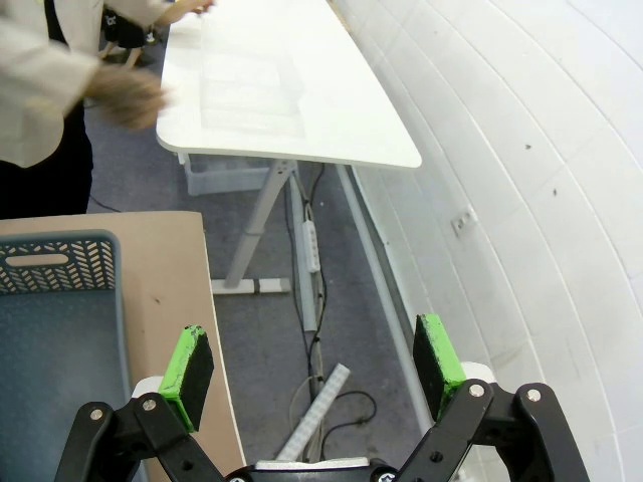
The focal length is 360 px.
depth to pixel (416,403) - 61 inches
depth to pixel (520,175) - 40 inches
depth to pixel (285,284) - 67 inches
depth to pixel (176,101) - 22 inches
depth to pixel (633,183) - 26 inches
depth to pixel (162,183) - 67 inches
